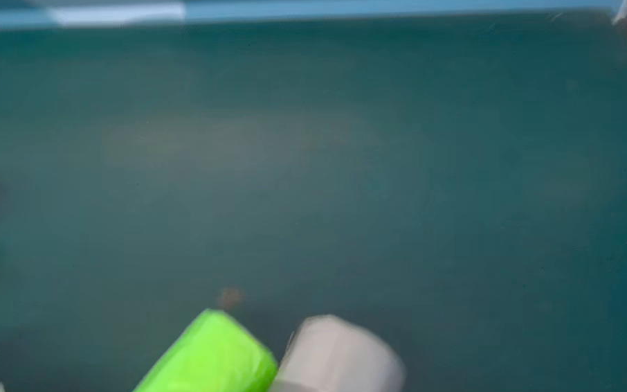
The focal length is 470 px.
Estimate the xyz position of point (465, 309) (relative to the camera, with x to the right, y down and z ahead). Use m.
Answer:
(0.078, 0.055, 0.237)

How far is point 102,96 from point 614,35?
17.52 inches

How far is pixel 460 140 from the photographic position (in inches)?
13.28

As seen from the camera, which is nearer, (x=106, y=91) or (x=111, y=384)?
(x=111, y=384)

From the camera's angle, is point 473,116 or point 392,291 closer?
point 392,291

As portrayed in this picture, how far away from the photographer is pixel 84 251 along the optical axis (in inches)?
10.54

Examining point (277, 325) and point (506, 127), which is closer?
point (277, 325)

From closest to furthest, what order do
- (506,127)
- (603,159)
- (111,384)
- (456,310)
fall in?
(111,384), (456,310), (603,159), (506,127)

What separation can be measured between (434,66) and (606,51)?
14.9 centimetres

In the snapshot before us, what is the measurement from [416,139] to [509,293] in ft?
0.426

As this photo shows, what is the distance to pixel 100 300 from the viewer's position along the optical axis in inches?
9.54

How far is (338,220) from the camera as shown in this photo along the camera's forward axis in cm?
28.2

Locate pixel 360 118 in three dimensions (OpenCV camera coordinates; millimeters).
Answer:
(35, -52, 357)

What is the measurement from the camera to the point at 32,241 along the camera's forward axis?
27.4cm

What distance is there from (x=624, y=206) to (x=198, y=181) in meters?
0.266

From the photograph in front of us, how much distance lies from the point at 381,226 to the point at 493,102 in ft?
0.511

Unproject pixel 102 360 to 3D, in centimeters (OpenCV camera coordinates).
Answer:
(-10.4, 7.5, 21.7)

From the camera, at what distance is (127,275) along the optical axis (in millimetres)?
254

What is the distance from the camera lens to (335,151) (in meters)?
0.331

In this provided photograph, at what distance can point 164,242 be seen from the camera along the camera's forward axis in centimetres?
27.2

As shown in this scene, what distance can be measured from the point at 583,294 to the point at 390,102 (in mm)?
190

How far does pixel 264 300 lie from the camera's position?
24.1 centimetres

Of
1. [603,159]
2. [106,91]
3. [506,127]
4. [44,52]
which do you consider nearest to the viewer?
[603,159]
